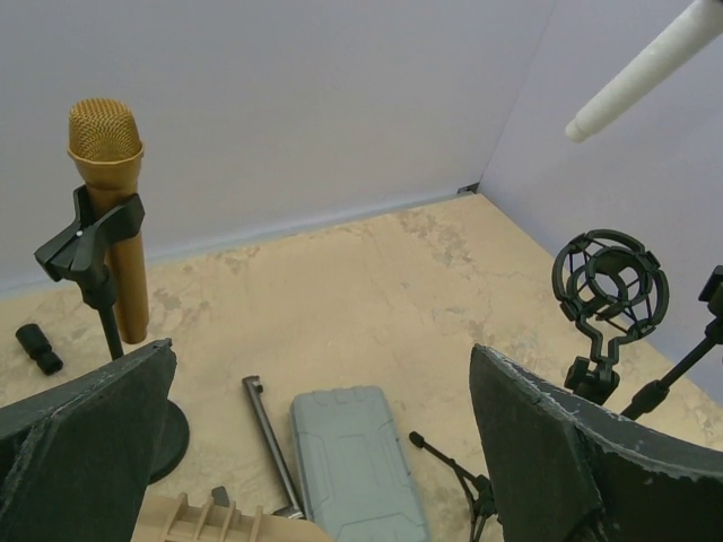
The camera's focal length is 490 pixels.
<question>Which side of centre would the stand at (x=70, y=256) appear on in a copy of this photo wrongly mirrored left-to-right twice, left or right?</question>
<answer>left</answer>
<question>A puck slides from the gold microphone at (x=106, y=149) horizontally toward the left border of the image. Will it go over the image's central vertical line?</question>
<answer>no</answer>
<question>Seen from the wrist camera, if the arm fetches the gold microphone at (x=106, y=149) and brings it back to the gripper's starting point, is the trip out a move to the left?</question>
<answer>yes</answer>
